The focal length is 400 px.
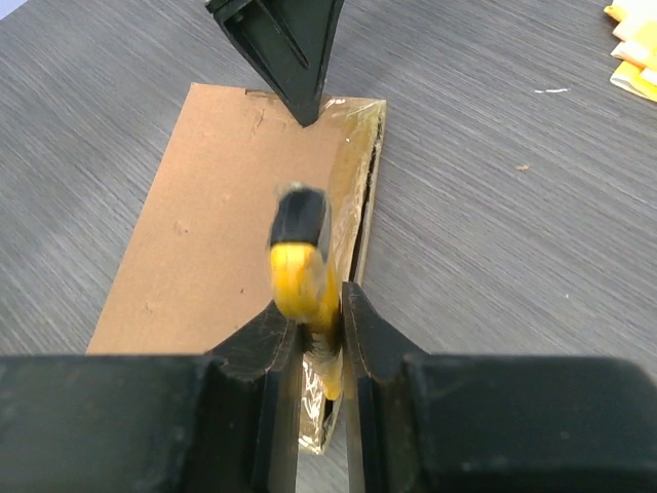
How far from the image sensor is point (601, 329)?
8.53 inches

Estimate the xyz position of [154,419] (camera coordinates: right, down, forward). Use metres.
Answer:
(-0.014, 0.014, 0.031)

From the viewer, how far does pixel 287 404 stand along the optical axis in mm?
81

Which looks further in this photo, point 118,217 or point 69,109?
point 69,109

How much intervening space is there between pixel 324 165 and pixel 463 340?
12.6 centimetres

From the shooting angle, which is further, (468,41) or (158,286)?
(468,41)

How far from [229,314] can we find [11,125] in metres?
0.262

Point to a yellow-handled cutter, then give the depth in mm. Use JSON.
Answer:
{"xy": [298, 269], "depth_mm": 80}

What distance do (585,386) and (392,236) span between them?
21.7 cm

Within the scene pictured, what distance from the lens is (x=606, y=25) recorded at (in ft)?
0.957

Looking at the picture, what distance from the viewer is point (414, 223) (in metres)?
0.250

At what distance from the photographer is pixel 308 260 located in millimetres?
81

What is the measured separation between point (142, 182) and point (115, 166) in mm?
27

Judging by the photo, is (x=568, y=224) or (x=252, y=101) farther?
(x=252, y=101)

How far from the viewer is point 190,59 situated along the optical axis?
0.323 m

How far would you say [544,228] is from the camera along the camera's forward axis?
241 millimetres

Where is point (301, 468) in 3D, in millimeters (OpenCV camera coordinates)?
(-15, 116, 208)

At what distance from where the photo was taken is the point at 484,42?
29.7 cm
